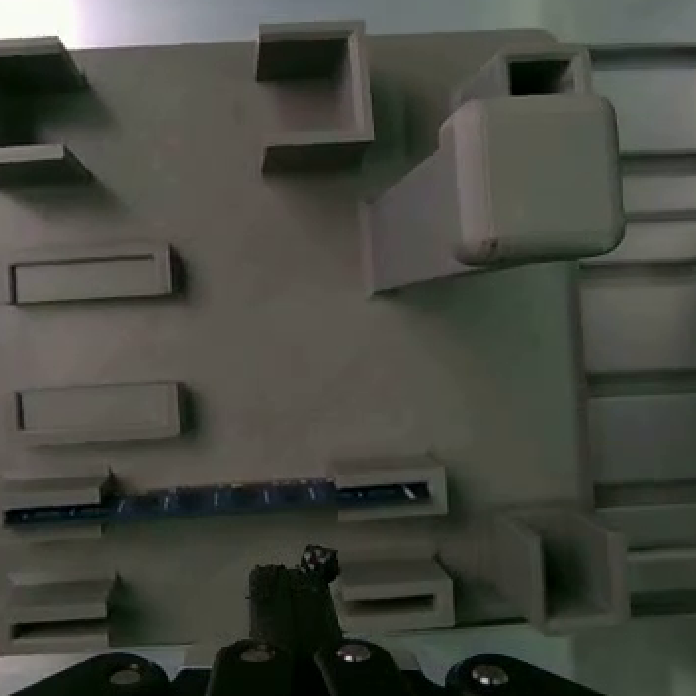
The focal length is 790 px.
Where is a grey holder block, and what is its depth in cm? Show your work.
Location: (562, 564)
Opposite edges: (494, 574), (624, 567)
Size in the image = sqrt((624 - 494)^2 + (574 - 567)^2) = 130 px
True size ≈ 4.1 cm
Distance from the camera = focal length * true size / size in the image = 790 * 4.1 / 130 = 24.9 cm
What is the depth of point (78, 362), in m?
0.270
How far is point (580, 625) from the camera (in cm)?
23.5
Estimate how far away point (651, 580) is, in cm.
28.0
